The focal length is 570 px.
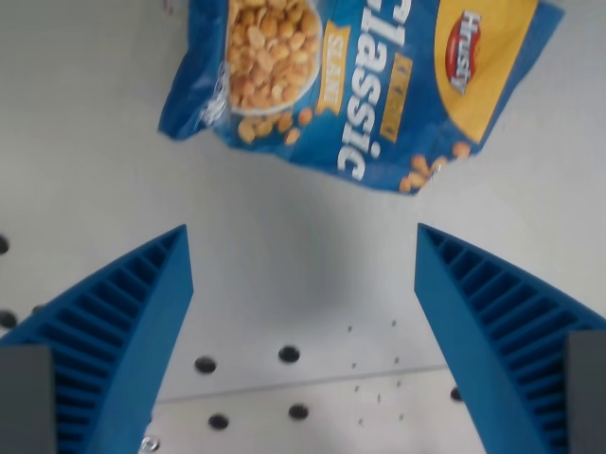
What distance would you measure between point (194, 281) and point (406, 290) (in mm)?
167

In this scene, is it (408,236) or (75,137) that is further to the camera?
(408,236)

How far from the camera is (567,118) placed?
0.399m

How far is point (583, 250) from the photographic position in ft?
1.451

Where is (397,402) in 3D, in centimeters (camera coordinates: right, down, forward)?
(7.9, 14.7, 49.9)

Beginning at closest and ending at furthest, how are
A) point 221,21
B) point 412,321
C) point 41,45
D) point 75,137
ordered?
point 221,21 < point 41,45 < point 75,137 < point 412,321

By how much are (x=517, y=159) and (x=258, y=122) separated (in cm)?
18.6

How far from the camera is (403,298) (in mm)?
457

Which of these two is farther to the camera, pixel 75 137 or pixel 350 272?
pixel 350 272

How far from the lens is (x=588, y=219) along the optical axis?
432 millimetres

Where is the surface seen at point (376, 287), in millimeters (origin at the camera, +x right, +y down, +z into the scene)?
(56, 43, 452)

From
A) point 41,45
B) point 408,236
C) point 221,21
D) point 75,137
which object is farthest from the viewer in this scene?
point 408,236

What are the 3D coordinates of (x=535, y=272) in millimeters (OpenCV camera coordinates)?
(179, 31, 450)

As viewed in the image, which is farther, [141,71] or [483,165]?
[483,165]

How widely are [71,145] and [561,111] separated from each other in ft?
1.114

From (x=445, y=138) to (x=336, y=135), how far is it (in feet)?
0.234

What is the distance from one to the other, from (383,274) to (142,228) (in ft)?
0.615

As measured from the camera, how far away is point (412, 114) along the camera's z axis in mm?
370

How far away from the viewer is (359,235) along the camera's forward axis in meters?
0.433

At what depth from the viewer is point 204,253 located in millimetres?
437

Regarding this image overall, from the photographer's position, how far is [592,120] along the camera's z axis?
1.312 feet

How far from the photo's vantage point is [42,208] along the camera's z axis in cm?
42.0

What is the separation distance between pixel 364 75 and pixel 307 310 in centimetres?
19.1
